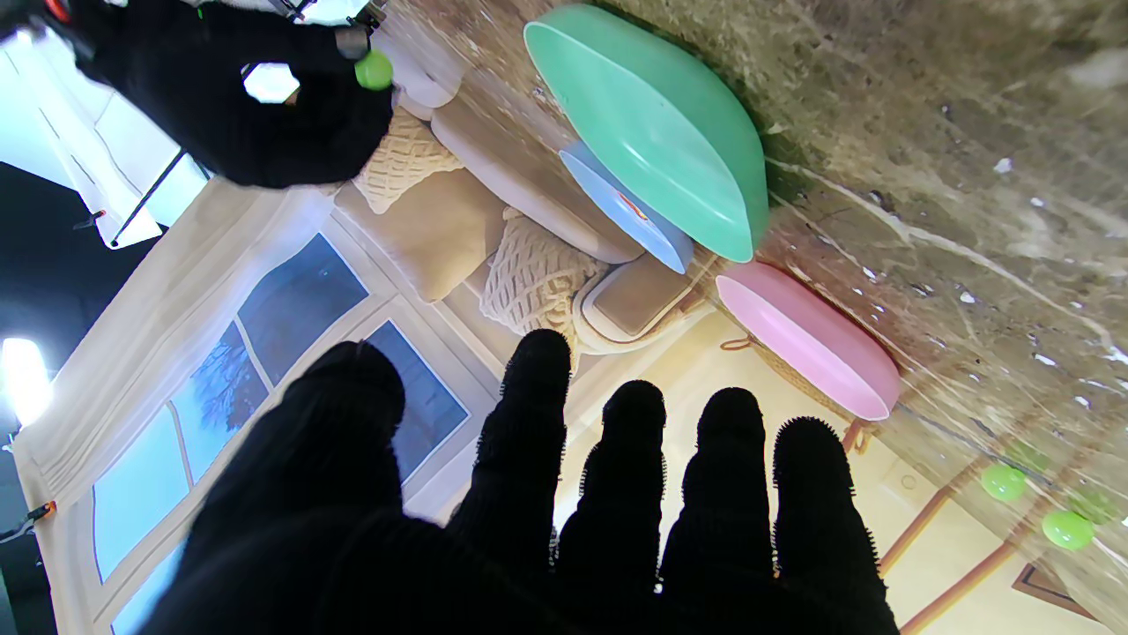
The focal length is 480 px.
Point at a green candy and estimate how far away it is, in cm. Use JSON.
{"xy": [1071, 532], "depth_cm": 24.4}
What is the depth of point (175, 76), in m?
0.223
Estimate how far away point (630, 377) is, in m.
0.650
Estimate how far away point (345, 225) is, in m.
0.842
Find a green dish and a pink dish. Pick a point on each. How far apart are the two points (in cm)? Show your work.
Green dish: at (656, 160), depth ≈ 26.5 cm
Pink dish: at (820, 342), depth ≈ 25.8 cm
Offset across the image ≈ 13.3 cm
Depth offset = 26.5 − 25.8 = 0.7 cm
Straight-line distance = √(offset across the image² + depth offset²) = √(13.3² + 0.7²) = 13.3 cm
